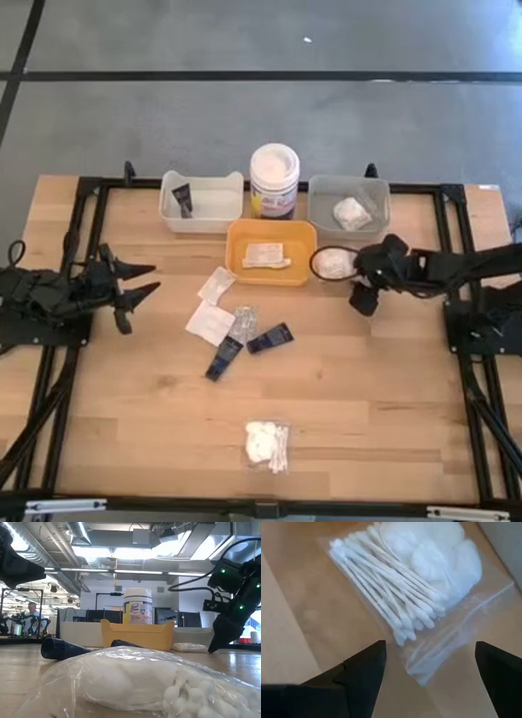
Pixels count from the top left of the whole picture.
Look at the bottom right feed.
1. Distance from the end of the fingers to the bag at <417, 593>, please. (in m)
~0.036 metres
